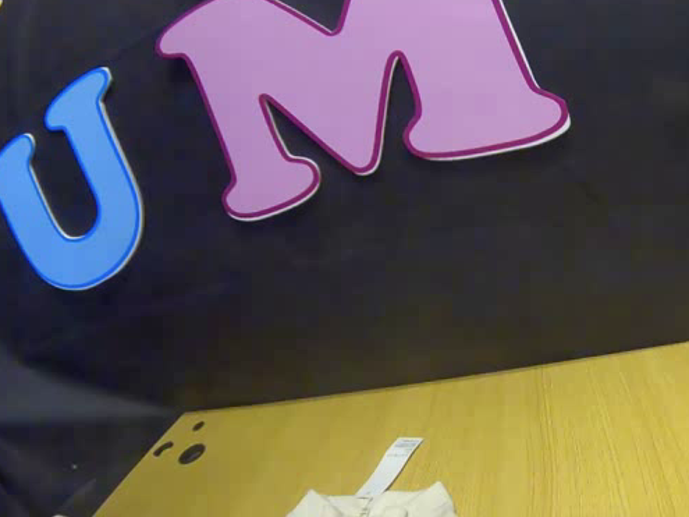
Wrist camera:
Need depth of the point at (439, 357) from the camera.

The camera is 22.1 inches from the point at (439, 357).

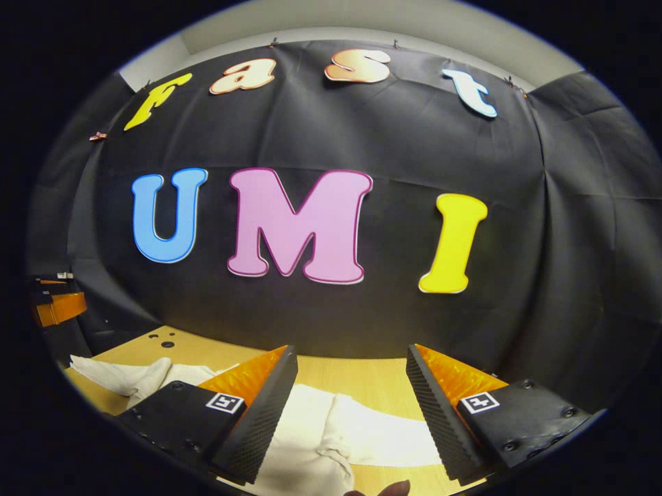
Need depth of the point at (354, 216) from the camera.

The camera is 20.7 inches from the point at (354, 216).

